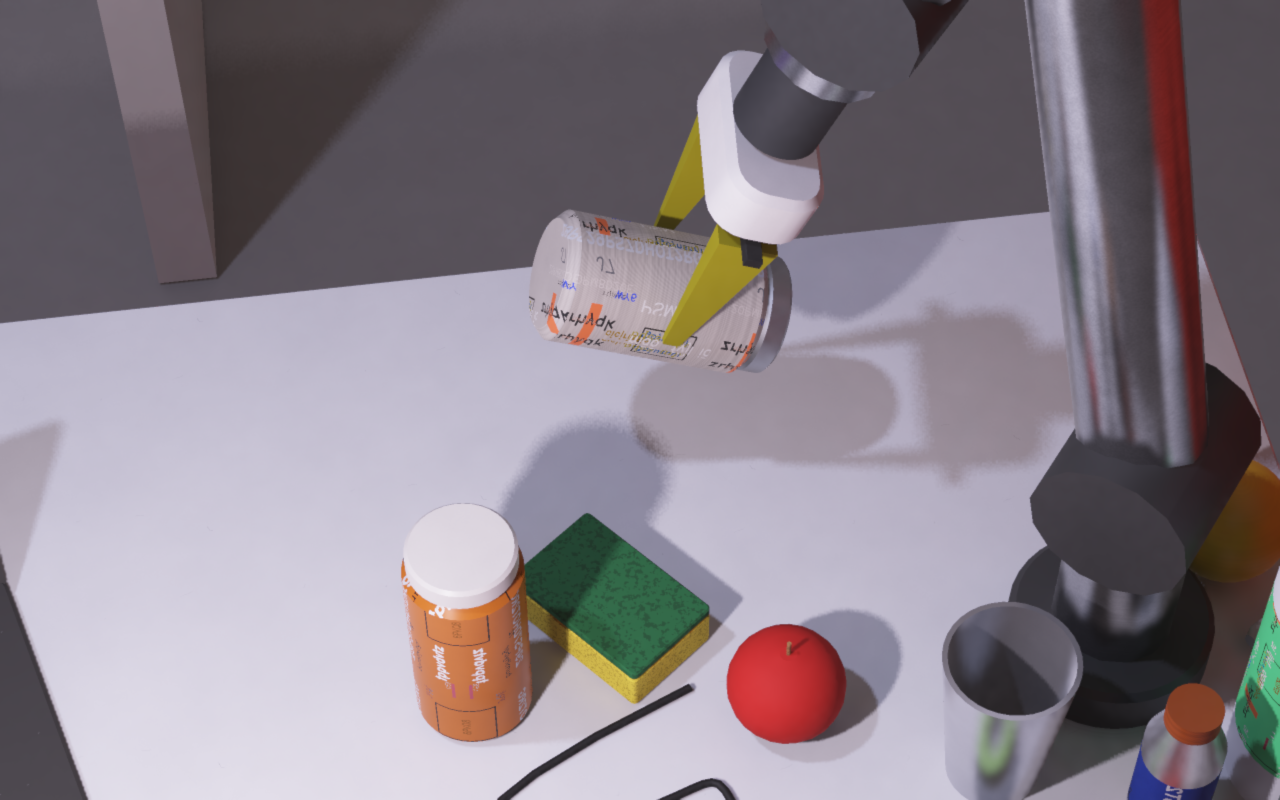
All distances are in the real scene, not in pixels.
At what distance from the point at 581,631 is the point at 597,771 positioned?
80mm

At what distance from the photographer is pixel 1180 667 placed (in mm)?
1503

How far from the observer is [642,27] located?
9.377 feet

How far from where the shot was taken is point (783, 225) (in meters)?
1.413

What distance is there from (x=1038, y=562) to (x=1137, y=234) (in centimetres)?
33.5

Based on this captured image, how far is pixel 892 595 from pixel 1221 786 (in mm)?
218

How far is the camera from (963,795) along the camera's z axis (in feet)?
4.894

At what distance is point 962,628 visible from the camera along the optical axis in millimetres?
1437

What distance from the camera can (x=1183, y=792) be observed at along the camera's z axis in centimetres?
142.1

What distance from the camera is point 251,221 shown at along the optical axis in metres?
2.688

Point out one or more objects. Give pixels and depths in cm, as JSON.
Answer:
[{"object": "jar", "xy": [642, 292], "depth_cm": 150.6}, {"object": "sponge", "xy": [613, 608], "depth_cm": 153.1}]

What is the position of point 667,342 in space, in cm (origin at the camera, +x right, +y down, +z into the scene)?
(1.6, -3.2, 151.6)

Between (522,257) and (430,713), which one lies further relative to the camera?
(522,257)

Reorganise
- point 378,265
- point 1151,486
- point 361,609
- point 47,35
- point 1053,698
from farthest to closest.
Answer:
point 47,35 → point 378,265 → point 361,609 → point 1053,698 → point 1151,486

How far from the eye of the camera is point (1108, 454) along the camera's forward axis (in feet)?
4.503

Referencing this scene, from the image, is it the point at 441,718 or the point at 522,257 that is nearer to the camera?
the point at 441,718

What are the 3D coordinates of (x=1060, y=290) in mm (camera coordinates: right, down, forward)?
(207, -54, 1325)

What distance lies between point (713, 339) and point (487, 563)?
0.208 m
